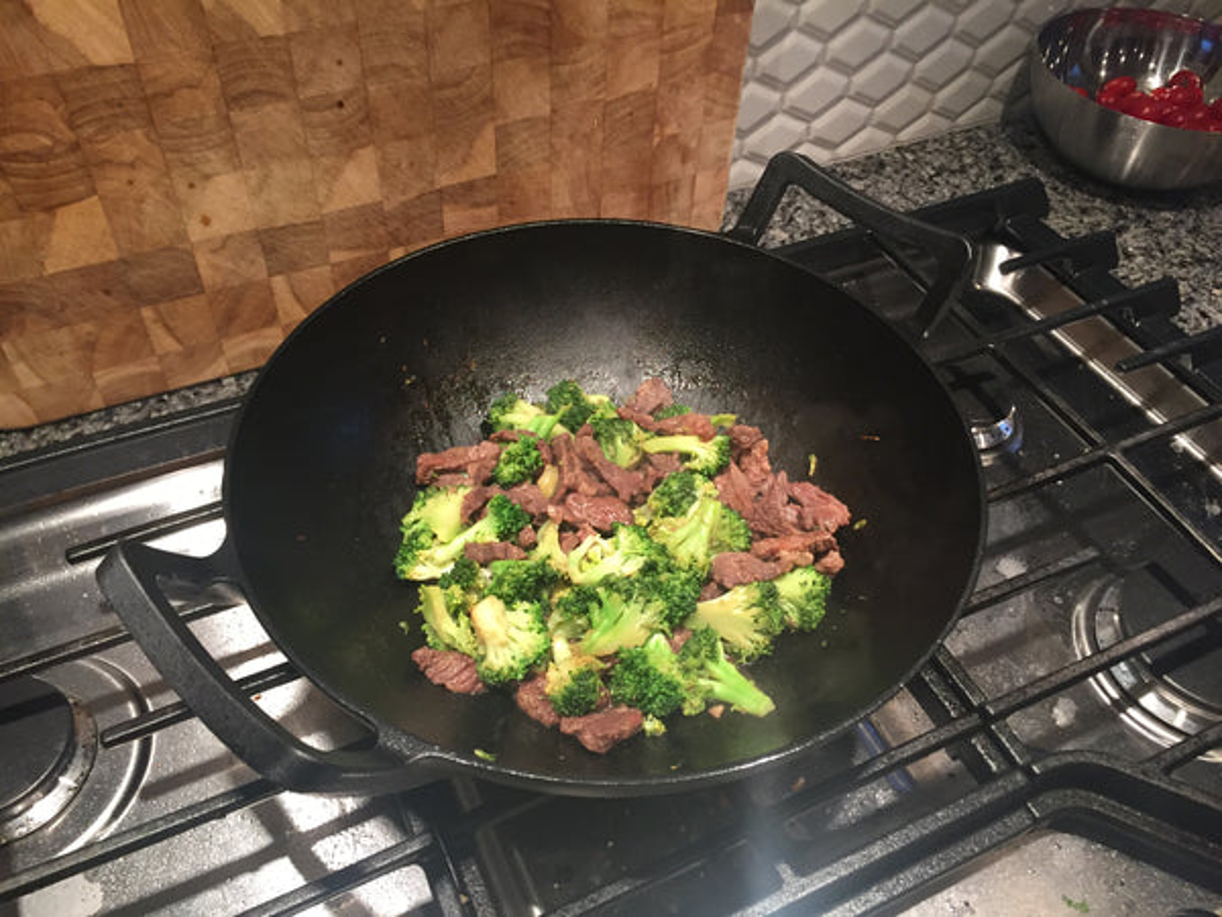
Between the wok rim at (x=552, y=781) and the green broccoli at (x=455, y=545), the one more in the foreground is the wok rim.
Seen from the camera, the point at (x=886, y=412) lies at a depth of 0.751 meters.
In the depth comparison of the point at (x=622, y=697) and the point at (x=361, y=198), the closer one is the point at (x=622, y=697).
